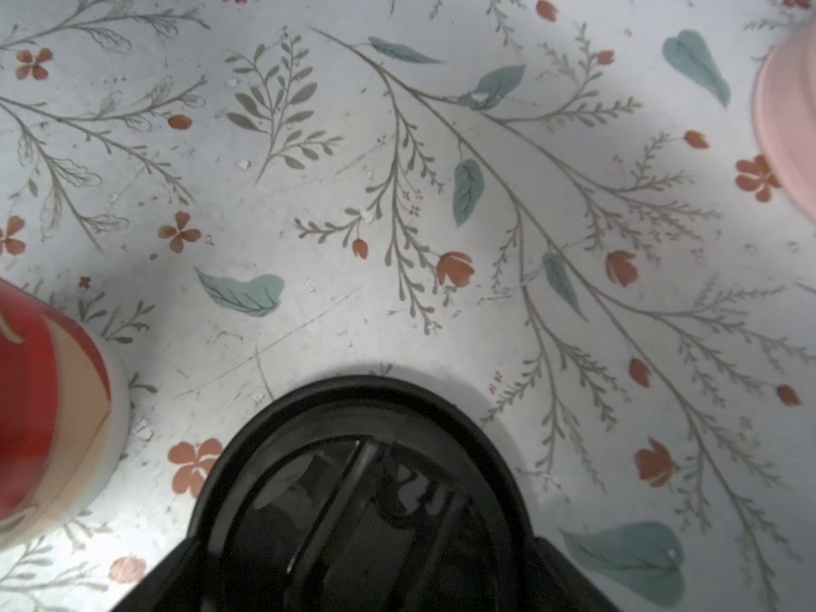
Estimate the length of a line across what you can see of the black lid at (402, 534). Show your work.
Actual size: about 8.4 cm
Edge pixels: (195, 534), (529, 534)
Size in the image = 529 - 195 = 334 px
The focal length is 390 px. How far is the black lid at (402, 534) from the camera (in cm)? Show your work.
Distance from the camera = focal length * actual size / size in the image = 390 * 8.4 / 334 = 9.8 cm
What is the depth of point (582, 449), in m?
0.115
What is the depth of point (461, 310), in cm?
12.3
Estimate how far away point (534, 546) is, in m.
0.093
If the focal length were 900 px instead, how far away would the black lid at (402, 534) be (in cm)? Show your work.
Distance from the camera = focal length * actual size / size in the image = 900 * 8.4 / 334 = 22.6 cm
